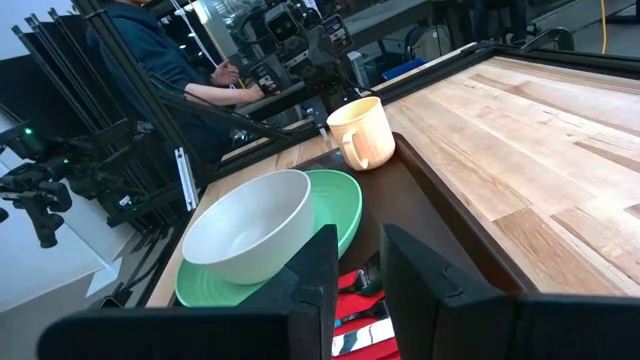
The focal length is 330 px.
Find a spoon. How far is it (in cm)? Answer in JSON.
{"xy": [365, 286], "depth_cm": 30.2}
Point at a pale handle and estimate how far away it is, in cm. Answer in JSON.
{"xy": [356, 163], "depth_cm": 46.1}
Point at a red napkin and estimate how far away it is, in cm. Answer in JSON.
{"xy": [354, 303], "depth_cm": 29.4}
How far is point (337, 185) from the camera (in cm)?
44.7
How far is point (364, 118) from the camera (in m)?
0.452
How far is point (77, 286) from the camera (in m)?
2.883
